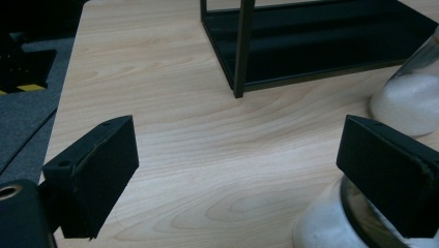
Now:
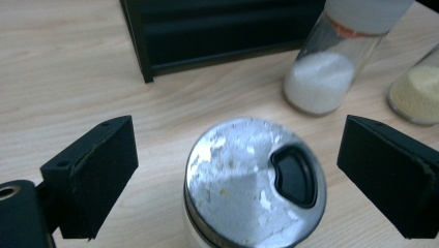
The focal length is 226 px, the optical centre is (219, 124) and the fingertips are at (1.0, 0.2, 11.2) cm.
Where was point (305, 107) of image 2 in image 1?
[398, 129]
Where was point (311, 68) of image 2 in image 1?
[406, 90]
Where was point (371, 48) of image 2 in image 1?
out of view
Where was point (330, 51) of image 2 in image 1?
[426, 73]
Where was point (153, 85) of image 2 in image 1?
[243, 100]
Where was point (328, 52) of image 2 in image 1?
[424, 74]
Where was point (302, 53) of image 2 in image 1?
[396, 75]
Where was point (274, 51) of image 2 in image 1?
[354, 70]
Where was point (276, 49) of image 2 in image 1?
[356, 68]
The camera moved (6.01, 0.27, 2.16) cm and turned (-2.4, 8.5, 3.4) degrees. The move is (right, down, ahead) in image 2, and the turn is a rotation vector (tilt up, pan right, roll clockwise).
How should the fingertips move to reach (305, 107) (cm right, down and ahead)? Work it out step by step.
Match in image 1: (398, 129)
Lens distortion: small
Corrected for the turn = (398, 129) rotated by (2.4, -8.5, -3.4) degrees = (349, 111)
Shift in x = 349 - 305 = 44 px
Pixels from centre = 349 - 219 = 130 px
Depth = (focal length * move right - pixels from centre * move ahead) / shift = (226 * 6.01 - 130 * 2.16) / 44 = (1358.26 - 280.8) / 44 = 1077.46 / 44 = 24.5 cm
Right of the camera = (x - centre x) * depth / focal length = (305 - 219) * 24.5 / 226 = 9.3 cm
Down from the camera = (y - centre y) * depth / focal length = (107 - 124) * 24.5 / 226 = -1.8 cm
From the fingertips = (right, down, depth) - fingertips = (9.3, -1.8, 24.5) - (1.0, 0.2, 11.2) = (8.3, -2.0, 13.3) cm
Is that point where the fingertips would close? no
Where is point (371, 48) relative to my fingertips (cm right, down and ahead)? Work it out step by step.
Match in image 1: out of view, so can't triangulate
Depth by eye ≈ 19.6 cm
Right of the camera ≈ 13.3 cm
Down from the camera ≈ -6.7 cm
From the fingertips = (right, down, depth) - fingertips = (13.3, -6.7, 19.6) - (1.0, 0.2, 11.2) = (12.3, -6.9, 8.4) cm
Is that point where the fingertips would close? no
